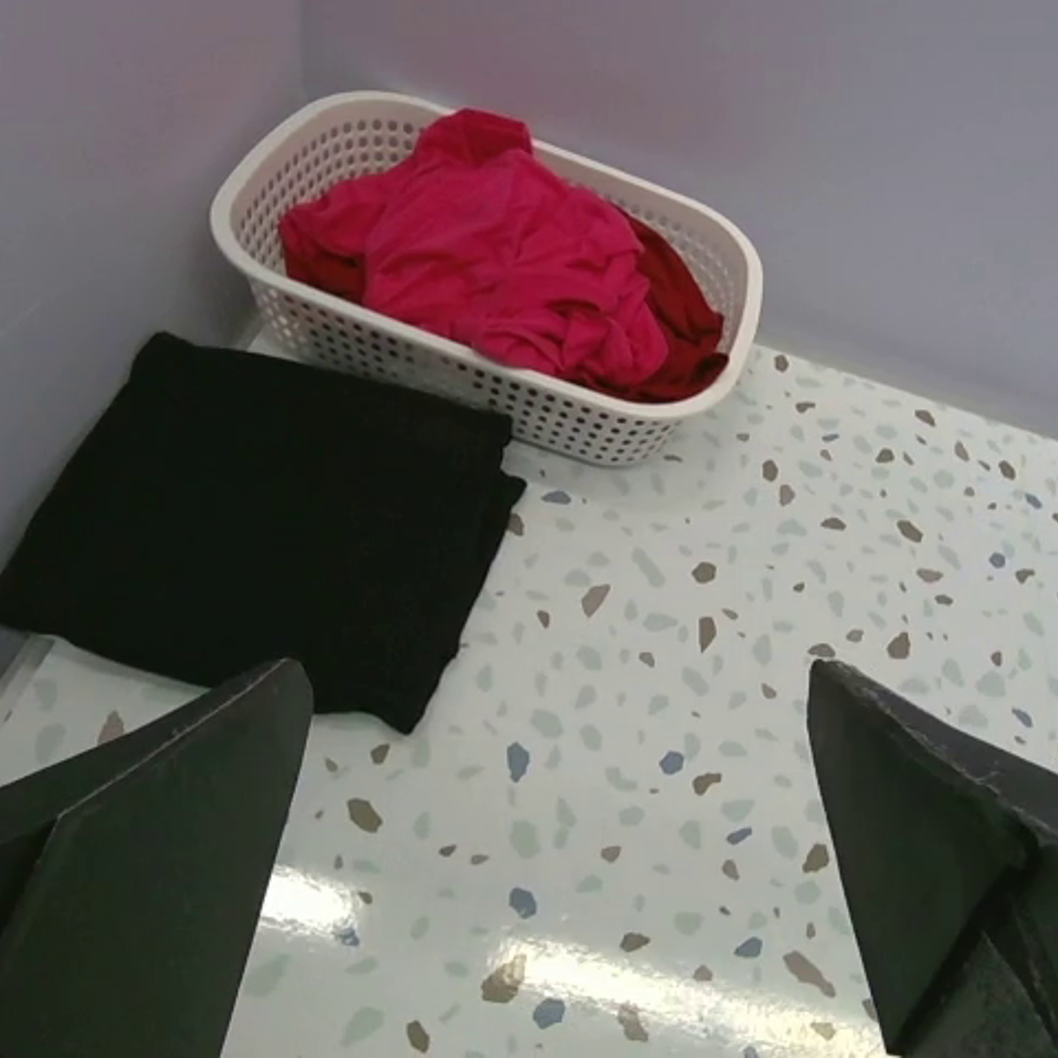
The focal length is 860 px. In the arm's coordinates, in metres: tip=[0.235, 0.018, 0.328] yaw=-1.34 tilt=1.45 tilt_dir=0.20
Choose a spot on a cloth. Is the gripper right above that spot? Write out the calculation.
Cloth: pixel (258, 508)
Where the gripper would land: (440, 966)
Error right in the image ≈ -0.129 m
Error up in the image ≈ 0.236 m
Image right, in the arm's axes = (cos(yaw), sin(yaw)) = (cos(-1.34), sin(-1.34)) = (0.229, -0.973)
Image up, in the arm's axes = (-sin(yaw), cos(yaw)) = (0.973, 0.229)
Move = error right × image right + error up × image up = -0.129 × (0.229, -0.973) + 0.236 × (0.973, 0.229) = (0.200, 0.180) m
Goal = tip + move = (0.235, 0.018) + (0.200, 0.180) = (0.435, 0.198) m
Length of the move = √(0.200² + 0.180²) = 0.269 m
Lined up (within 0.02 m)? 0.269 ≥ 0.02, so no
